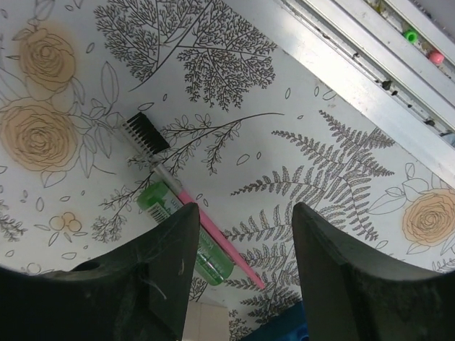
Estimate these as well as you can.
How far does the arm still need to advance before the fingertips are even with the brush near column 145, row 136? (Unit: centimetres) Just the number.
4

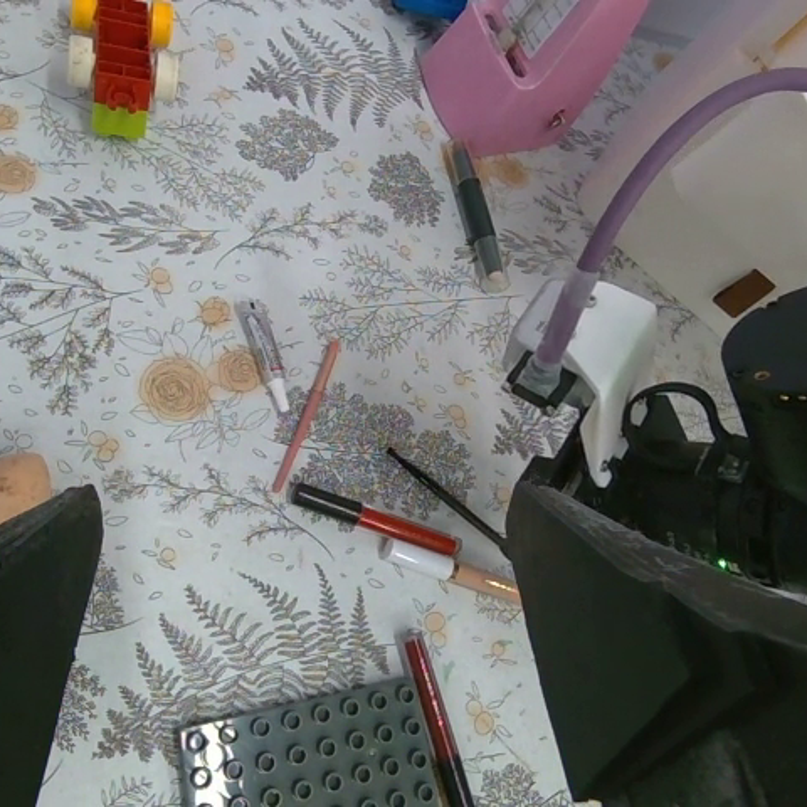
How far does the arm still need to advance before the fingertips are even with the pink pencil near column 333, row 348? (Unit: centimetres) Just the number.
24

